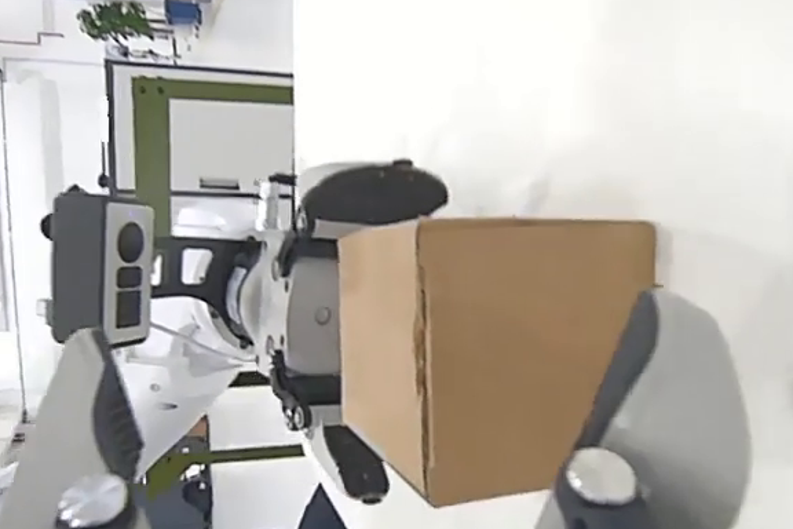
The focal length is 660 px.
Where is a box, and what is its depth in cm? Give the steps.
Location: (477, 334)
Endpoints: (497, 219), (497, 495)
Span in the image = 495 - 219 = 276 px
Real span ~ 8.3 cm
Depth = focal length * real span / span in the image = 660 * 8.3 / 276 = 19.8 cm
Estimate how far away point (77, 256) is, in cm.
27.4
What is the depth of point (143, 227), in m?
0.290
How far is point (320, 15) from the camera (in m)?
0.569
